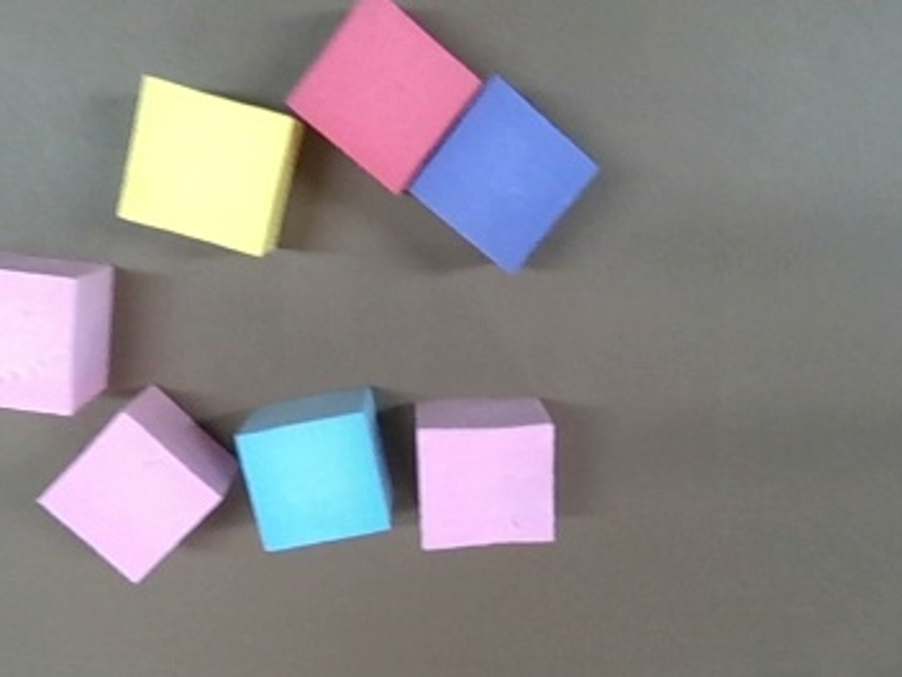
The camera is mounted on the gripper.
Query: distance from the matt pink foam cube at 21,321 to the blue block at 506,173?
(a) 0.318 m
(b) 0.223 m
Result: (b)
Query: The pink block at 385,91: how wide?
(a) 0.027 m
(b) 0.040 m
(c) 0.089 m
(d) 0.060 m
Result: (d)
Query: Can the hand, opened 0.03 m, get around the blue block at 506,173?
(a) Yes
(b) No
Result: (b)
Query: What's the camera depth reading for the pink block at 385,91?
(a) 0.417 m
(b) 0.909 m
(c) 0.283 m
(d) 0.616 m
Result: (a)
Query: Estimate the camera's range to the blue block at 506,173.
(a) 0.430 m
(b) 0.263 m
Result: (a)
